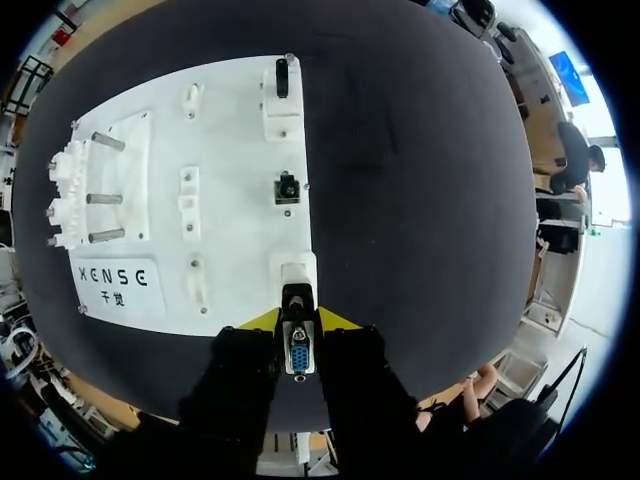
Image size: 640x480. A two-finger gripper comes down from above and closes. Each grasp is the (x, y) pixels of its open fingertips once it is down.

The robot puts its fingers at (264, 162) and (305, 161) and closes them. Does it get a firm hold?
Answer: No

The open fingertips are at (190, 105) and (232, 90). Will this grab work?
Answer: No

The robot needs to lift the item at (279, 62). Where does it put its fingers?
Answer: [[260, 94], [303, 92]]

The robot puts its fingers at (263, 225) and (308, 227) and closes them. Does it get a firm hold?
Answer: No

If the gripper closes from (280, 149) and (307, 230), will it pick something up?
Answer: Yes

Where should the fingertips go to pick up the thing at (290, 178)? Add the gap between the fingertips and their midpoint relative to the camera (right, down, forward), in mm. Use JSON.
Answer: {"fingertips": [[260, 184], [314, 200]], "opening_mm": 42, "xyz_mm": [-16, -31, 155]}

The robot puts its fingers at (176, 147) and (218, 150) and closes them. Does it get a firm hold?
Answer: No

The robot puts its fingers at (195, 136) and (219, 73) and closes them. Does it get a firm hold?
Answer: No

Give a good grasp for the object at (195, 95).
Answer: [[176, 104], [210, 101]]

